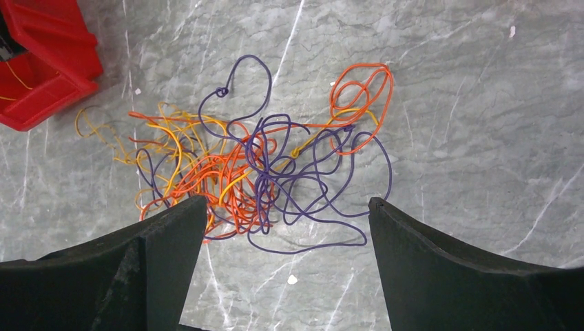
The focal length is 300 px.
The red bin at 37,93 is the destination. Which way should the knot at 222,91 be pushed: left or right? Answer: left
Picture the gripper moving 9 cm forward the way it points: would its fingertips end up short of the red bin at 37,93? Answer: yep
